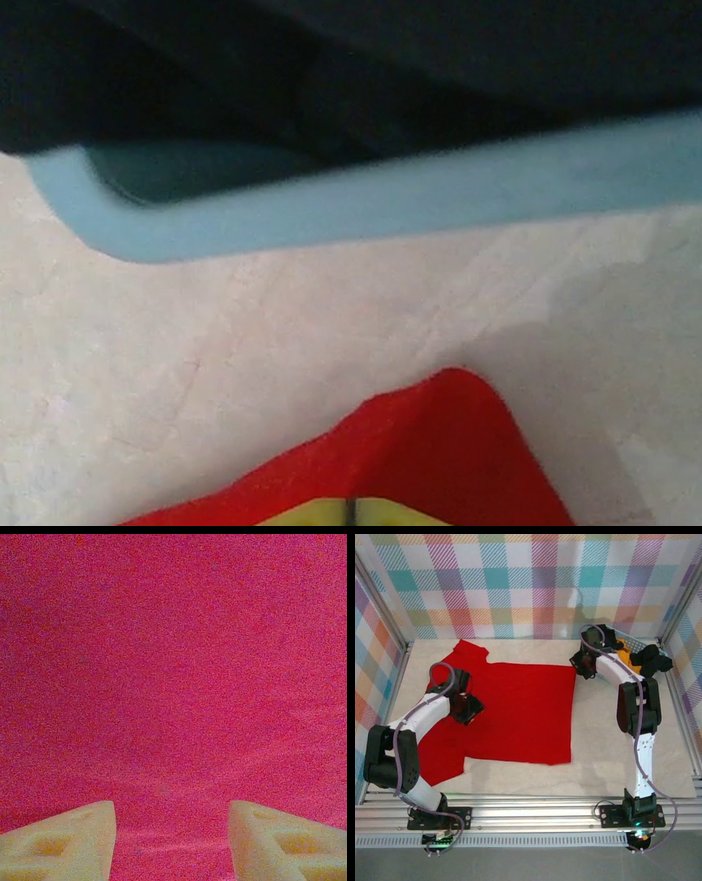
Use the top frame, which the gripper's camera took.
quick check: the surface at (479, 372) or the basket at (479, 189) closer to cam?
basket at (479, 189)
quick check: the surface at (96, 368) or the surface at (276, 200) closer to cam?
surface at (276, 200)
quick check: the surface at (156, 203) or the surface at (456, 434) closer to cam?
surface at (156, 203)
